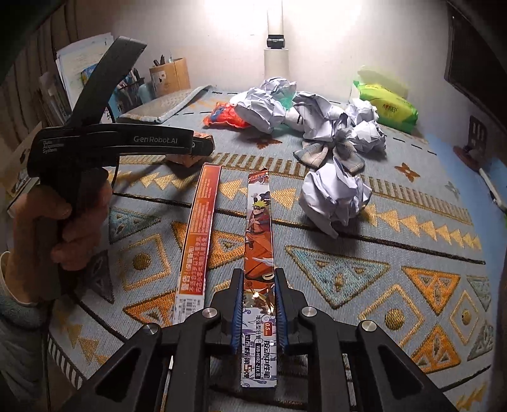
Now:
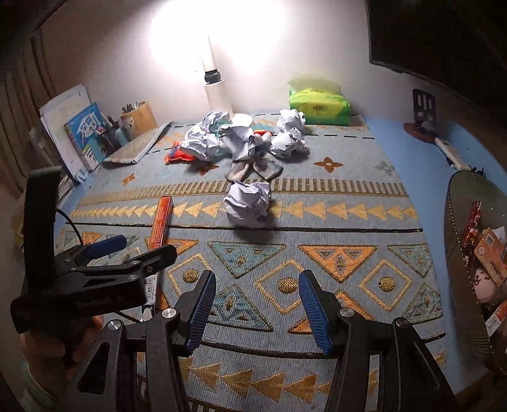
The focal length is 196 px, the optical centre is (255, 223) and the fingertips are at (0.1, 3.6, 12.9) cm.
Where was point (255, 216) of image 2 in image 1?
[347, 218]
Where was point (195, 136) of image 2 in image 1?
[259, 97]
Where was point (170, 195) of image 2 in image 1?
[217, 165]
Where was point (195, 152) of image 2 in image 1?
[256, 117]
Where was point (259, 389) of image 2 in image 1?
out of view
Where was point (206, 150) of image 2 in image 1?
[270, 117]
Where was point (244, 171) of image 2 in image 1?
[323, 155]
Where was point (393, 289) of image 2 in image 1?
[469, 323]
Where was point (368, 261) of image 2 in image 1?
[455, 292]
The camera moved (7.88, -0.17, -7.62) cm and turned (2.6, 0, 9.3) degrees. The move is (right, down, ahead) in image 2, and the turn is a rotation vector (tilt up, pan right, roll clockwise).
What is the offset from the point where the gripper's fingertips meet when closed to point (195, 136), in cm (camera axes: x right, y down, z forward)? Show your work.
Match in image 1: (259, 97)
Lens distortion: too large to triangulate
Estimated depth ≈ 28.6 cm
Right of the camera ≈ -9.8 cm
Down from the camera ≈ -14.1 cm
From the fingertips = (right, down, depth) − fingertips = (-9.8, -14.1, 28.6) − (0.1, 3.6, 12.9) = (-9.9, -17.7, 15.7) cm
Between the fingers? no
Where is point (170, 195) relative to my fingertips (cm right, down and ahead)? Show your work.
Match in image 1: (217, 165)
Lens distortion: too large to triangulate
Estimated depth ≈ 28.8 cm
Right of the camera ≈ -13.4 cm
Down from the camera ≈ -4.5 cm
From the fingertips = (right, down, depth) − fingertips = (-13.4, -4.5, 28.8) − (0.1, 3.6, 12.9) = (-13.5, -8.1, 15.9) cm
Between the fingers? no
